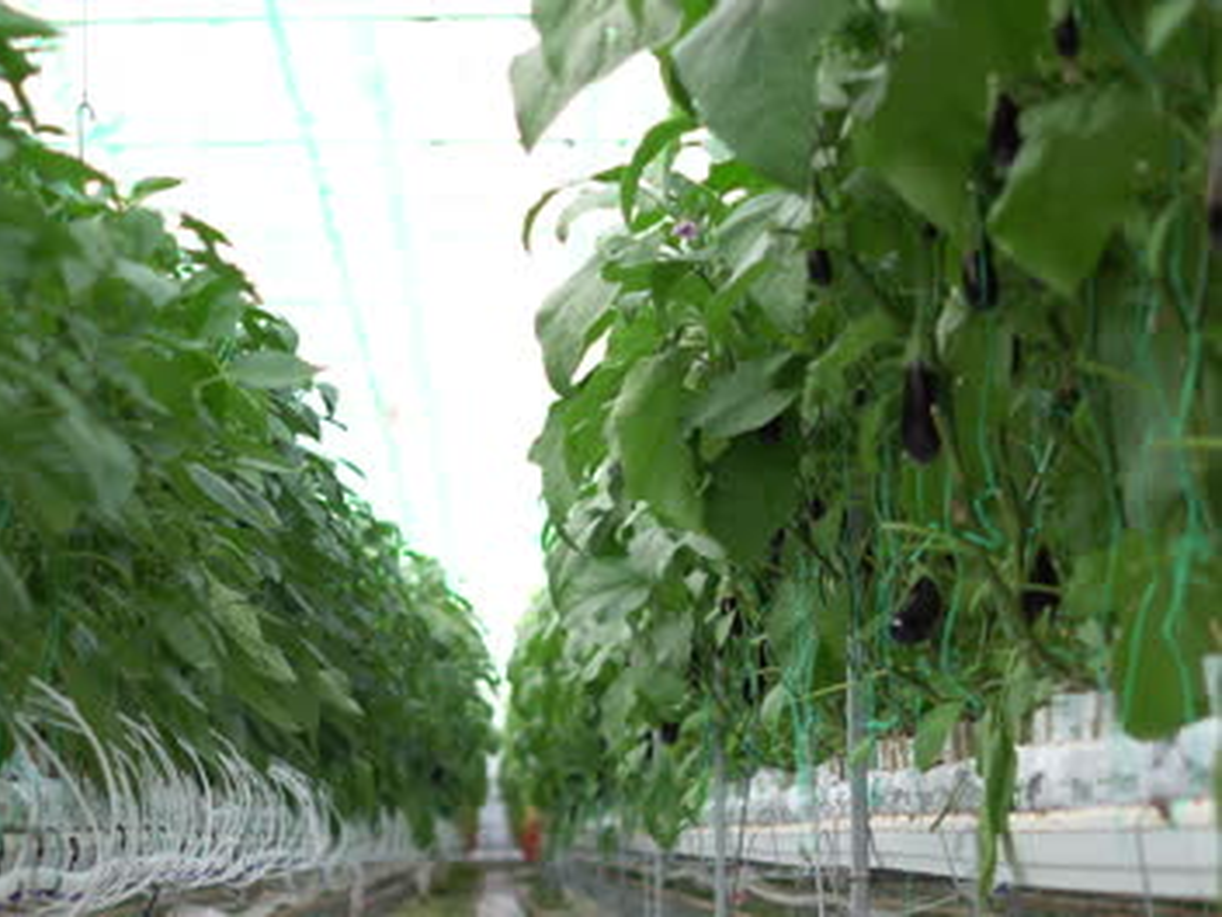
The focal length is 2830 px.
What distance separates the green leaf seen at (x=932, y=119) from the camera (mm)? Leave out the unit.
3453
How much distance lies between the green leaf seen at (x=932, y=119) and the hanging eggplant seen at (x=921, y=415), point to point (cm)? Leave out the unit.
47.4
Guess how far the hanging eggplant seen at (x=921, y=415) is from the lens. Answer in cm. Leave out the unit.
376.4
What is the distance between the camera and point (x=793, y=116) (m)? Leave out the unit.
3.648
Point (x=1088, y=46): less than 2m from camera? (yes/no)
no
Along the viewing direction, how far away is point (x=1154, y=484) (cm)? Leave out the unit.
346.8
